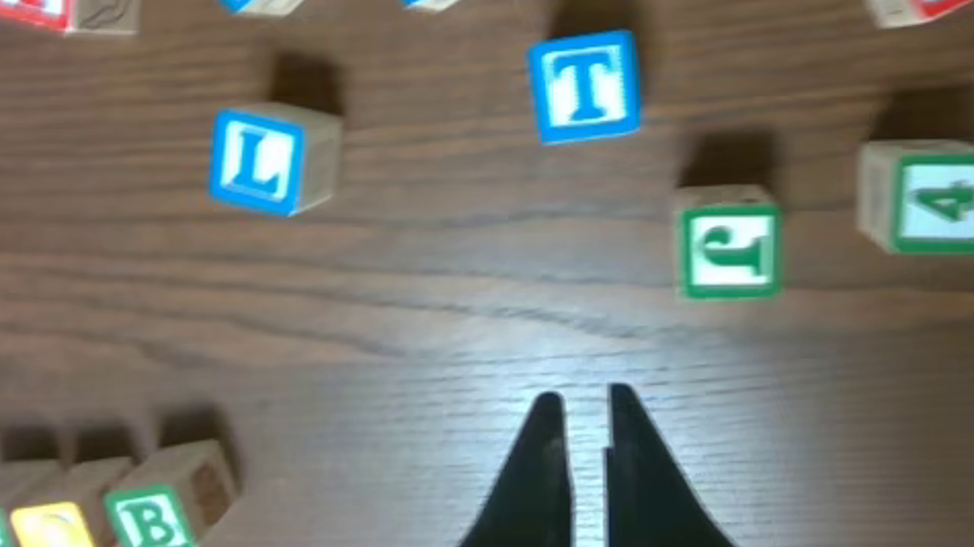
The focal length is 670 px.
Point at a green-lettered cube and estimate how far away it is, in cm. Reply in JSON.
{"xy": [927, 181], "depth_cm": 19.3}
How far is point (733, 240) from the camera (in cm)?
20.3
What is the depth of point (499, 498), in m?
0.065
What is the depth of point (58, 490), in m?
0.263
